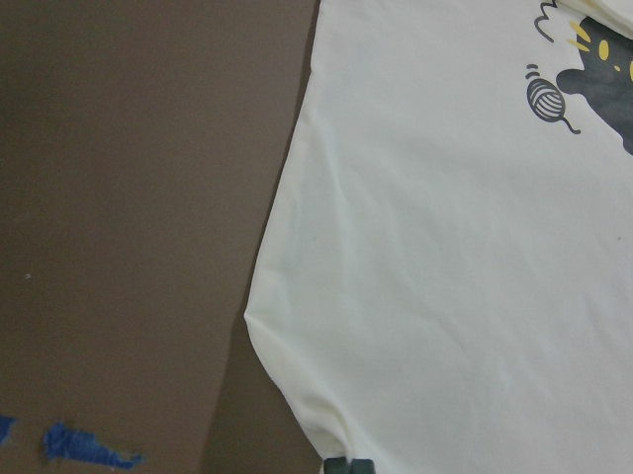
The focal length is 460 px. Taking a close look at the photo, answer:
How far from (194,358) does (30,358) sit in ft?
0.200

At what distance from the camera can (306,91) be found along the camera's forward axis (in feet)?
0.786

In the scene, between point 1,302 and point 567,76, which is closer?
point 1,302

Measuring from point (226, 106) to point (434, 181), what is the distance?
118mm

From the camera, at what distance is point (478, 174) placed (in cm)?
26.6

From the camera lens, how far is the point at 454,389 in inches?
9.09

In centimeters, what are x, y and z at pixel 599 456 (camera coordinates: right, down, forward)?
(15.6, 12.0, 25.2)

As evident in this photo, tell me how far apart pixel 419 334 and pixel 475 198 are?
8.6 cm

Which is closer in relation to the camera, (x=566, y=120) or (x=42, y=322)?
(x=42, y=322)

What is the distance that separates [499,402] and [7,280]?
0.765 ft

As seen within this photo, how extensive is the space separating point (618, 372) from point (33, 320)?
12.01 inches

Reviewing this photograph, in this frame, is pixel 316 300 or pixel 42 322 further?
pixel 316 300

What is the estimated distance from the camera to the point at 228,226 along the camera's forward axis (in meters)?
0.211

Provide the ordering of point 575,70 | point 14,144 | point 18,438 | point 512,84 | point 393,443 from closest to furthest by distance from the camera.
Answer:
point 18,438, point 14,144, point 393,443, point 512,84, point 575,70

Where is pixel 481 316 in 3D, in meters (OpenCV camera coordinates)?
(0.088, 0.041, 0.245)

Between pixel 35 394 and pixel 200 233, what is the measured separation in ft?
0.289

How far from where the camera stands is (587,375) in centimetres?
26.1

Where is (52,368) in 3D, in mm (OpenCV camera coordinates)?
(-101, 50, 176)

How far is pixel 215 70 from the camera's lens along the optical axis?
225 millimetres

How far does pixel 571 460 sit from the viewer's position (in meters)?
0.245

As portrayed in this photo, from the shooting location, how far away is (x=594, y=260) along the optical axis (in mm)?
282

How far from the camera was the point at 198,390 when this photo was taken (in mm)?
192

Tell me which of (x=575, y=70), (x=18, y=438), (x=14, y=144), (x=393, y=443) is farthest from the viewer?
(x=575, y=70)
